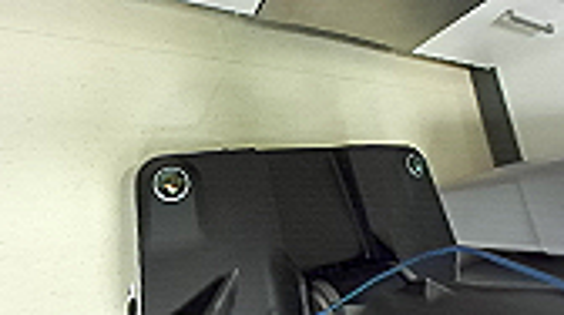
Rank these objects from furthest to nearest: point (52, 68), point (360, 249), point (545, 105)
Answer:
point (545, 105) → point (52, 68) → point (360, 249)

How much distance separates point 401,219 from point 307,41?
70.8 centimetres

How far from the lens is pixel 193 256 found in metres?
0.468

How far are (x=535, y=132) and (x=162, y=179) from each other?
4.686ft

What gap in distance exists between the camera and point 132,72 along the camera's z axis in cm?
79.2

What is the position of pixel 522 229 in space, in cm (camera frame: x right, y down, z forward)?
(60.5, 18.1, 76.8)

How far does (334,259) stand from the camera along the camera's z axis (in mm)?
572

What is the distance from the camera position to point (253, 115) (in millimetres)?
910

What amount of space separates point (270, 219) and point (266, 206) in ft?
0.079

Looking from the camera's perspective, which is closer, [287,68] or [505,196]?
[505,196]

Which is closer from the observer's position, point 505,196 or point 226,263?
point 226,263

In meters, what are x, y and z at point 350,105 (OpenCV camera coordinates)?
(0.246, -0.187, 1.088)

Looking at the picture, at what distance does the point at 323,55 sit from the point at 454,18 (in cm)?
43.5

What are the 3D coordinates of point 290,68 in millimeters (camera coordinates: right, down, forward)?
(29, -296, 1010)

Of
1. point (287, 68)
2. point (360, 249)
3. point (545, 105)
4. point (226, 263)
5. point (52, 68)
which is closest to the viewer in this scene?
point (226, 263)

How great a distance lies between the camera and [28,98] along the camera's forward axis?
69.0 cm

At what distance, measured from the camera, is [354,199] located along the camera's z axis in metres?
0.633

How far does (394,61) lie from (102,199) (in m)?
1.147

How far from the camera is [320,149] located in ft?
2.252

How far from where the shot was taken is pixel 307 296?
453mm

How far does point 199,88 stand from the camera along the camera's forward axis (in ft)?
2.813

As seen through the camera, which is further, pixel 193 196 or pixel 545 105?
pixel 545 105

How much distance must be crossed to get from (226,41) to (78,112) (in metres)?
0.449
